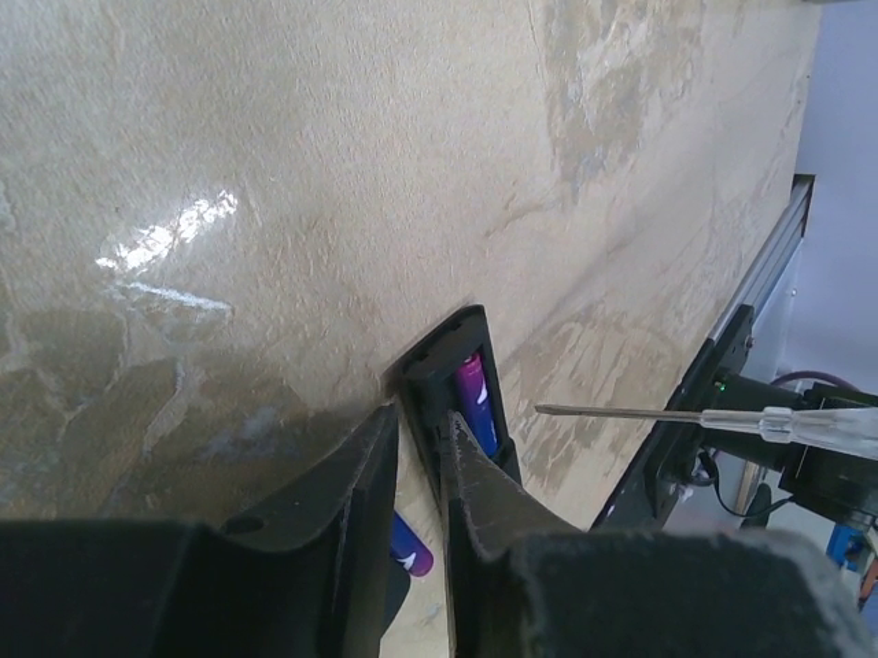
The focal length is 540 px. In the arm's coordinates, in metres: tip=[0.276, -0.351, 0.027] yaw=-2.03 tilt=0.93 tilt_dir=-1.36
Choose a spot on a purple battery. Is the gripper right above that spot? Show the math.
Purple battery: pixel (471, 376)
Spot straight below the gripper: (381, 404)
Offset right in the image ≈ 0.026 m
Offset up in the image ≈ 0.005 m
Image right, in the arm's axes = (cos(yaw), sin(yaw)) = (cos(-2.03), sin(-2.03)) = (-0.443, -0.896)
Image up, in the arm's axes = (-sin(yaw), cos(yaw)) = (0.896, -0.443)
Move = offset right × image right + offset up × image up = 0.026 × (-0.443, -0.896) + 0.005 × (0.896, -0.443) = (-0.007, -0.026) m
Goal = tip + move = (0.276, -0.351) + (-0.007, -0.026) = (0.269, -0.377) m
Distance to move = √((-0.007)² + (-0.026)²) = 0.027 m
Lined up (within 0.02 m)? 0.027 ≥ 0.02, so no
